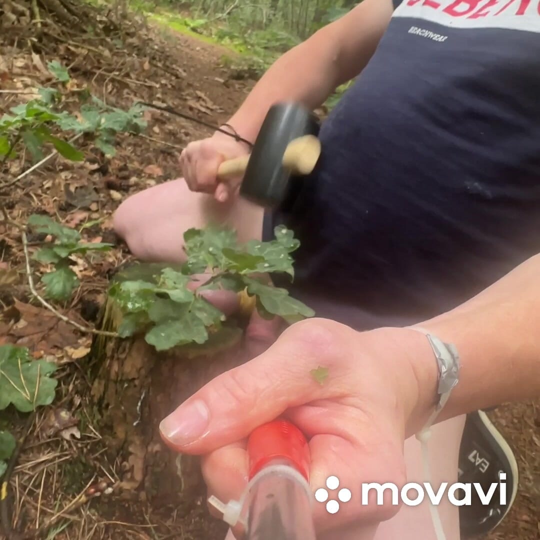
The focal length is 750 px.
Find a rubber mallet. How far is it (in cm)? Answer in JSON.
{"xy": [277, 156], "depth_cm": 84.3}
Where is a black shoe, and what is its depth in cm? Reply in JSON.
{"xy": [485, 472], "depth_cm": 92.5}
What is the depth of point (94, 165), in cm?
128.8
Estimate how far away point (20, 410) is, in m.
0.824
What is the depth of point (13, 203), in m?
1.119
